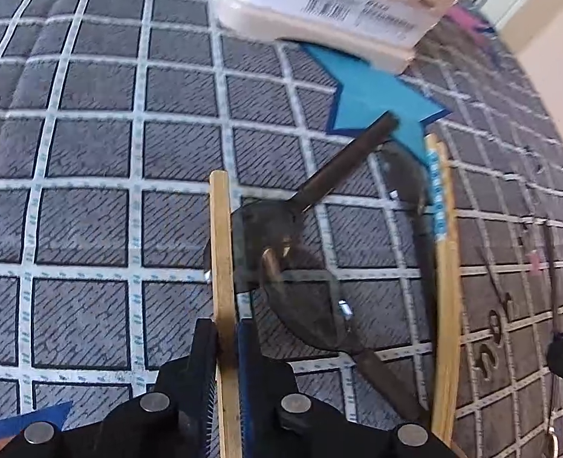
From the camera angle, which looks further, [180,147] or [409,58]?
[409,58]

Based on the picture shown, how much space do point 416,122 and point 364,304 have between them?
0.145 meters

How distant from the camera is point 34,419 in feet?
0.317

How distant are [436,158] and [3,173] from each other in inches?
9.55

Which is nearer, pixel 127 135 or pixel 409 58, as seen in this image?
pixel 127 135

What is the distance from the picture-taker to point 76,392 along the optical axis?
0.107m

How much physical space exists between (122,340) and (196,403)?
6.0 cm

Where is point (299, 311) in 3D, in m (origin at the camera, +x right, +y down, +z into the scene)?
(0.008, 0.034, 0.153)

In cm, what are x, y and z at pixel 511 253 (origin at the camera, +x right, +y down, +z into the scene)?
(16.8, 1.6, 23.4)

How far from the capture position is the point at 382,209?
196mm

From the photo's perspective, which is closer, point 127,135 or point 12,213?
point 12,213

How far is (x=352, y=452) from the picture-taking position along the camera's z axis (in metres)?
0.063

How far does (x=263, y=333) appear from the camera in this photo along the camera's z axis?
14.4cm

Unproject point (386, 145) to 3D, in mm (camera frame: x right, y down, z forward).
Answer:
(65, -50, 219)

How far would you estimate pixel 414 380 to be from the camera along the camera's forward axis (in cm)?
16.2

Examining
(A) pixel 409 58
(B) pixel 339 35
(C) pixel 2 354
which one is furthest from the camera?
(A) pixel 409 58

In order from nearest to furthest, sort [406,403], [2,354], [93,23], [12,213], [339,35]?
[2,354], [12,213], [406,403], [93,23], [339,35]

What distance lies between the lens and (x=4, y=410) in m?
0.093

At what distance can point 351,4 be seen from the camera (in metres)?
0.202

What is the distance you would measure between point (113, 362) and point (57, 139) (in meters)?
0.100

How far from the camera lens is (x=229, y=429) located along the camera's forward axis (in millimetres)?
113

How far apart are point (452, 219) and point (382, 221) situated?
0.051 m

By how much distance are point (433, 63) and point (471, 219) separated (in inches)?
6.42
